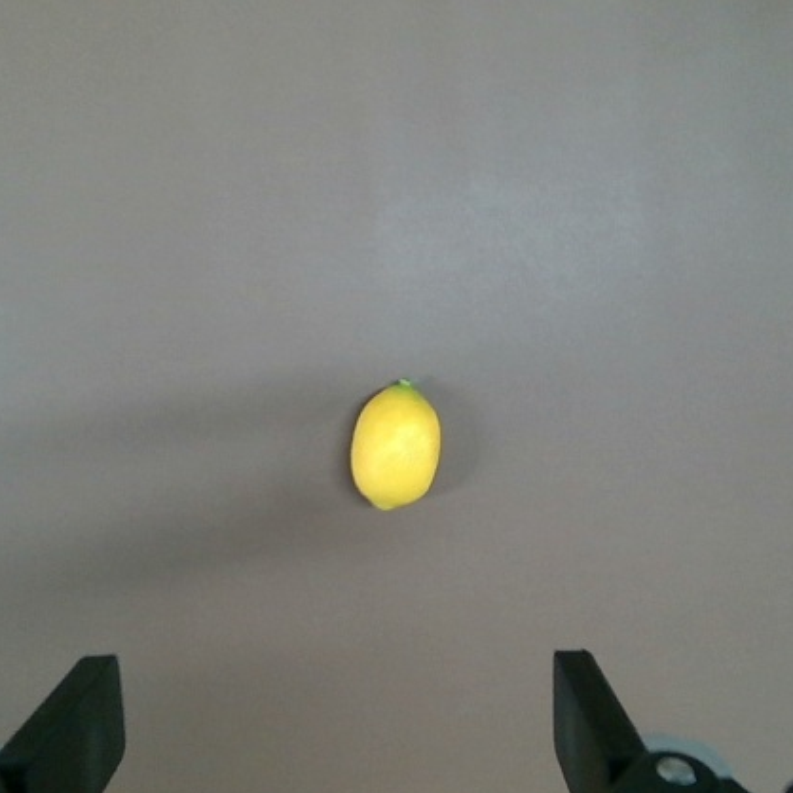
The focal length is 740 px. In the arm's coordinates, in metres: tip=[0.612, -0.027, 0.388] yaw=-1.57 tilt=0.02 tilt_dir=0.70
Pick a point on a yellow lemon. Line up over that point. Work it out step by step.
Yellow lemon: pixel (397, 435)
Spot straight below the gripper: (375, 434)
Error right in the image ≈ 0.016 m
Error up in the image ≈ -0.001 m
Image right, in the arm's axes = (cos(yaw), sin(yaw)) = (cos(-1.57), sin(-1.57)) = (0.001, -1.000)
Image up, in the arm's axes = (-sin(yaw), cos(yaw)) = (1.000, 0.001)
Move = error right × image right + error up × image up = 0.016 × (0.001, -1.000) + (-0.001) × (1.000, 0.001) = (-0.001, -0.016) m
Goal = tip + move = (0.612, -0.027) + (-0.001, -0.016) = (0.611, -0.043) m
Length of the move = √((-0.001)² + (-0.016)²) = 0.016 m
Lined up already (within 0.02 m)? 0.016 < 0.02, so yes
